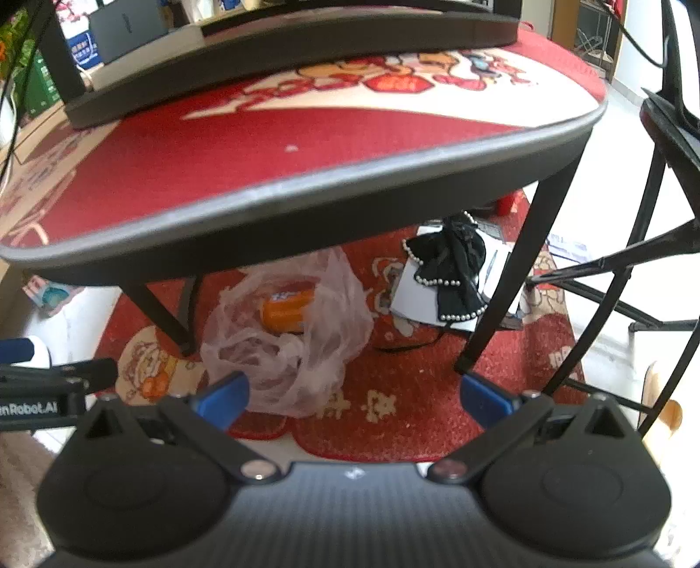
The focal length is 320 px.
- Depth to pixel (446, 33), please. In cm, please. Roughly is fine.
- 13cm
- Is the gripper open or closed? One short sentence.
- The gripper is open.
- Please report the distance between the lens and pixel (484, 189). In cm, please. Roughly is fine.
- 9cm
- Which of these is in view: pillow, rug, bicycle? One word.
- Rug
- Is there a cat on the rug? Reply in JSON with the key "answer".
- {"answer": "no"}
